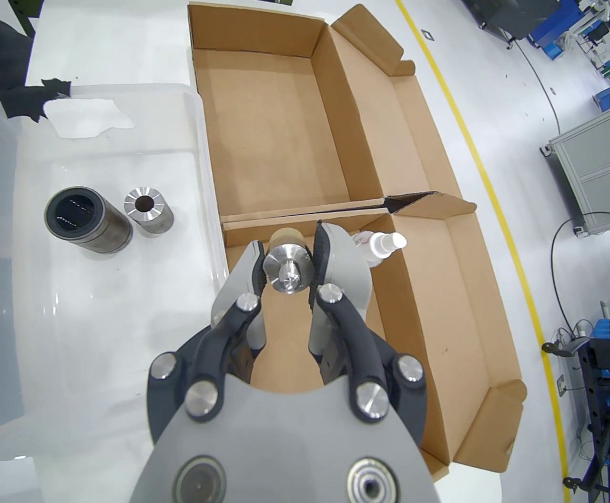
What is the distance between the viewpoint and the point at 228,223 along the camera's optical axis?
23.3cm

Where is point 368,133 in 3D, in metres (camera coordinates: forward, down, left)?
(0.320, -0.155, -0.099)

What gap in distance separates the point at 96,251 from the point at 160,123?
0.160m

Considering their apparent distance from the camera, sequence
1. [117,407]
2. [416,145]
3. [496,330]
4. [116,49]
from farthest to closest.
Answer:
[416,145]
[496,330]
[116,49]
[117,407]

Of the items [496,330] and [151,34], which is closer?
[151,34]

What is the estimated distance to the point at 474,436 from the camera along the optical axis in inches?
10.91

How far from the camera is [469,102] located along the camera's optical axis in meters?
1.708

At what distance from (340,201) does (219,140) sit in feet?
0.647

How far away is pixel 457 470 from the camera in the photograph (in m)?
0.334

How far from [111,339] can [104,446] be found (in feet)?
0.364

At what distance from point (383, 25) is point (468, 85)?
2.863ft

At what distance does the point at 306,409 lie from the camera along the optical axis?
56 millimetres

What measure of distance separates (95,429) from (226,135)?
0.384 m

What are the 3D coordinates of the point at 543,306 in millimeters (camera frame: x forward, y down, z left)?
(1482, 460, -1744)

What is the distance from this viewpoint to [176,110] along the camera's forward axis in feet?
0.794

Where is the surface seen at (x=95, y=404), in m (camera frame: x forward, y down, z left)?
(0.221, 0.171, 0.215)

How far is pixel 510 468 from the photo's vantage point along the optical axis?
1.082 m

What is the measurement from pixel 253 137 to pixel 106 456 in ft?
1.386

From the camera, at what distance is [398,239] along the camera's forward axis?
20.0 cm

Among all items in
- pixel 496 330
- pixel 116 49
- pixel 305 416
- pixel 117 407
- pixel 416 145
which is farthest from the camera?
pixel 416 145

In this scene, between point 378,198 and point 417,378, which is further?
point 378,198

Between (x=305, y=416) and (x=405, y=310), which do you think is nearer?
(x=305, y=416)

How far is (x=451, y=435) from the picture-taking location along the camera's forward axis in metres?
0.258
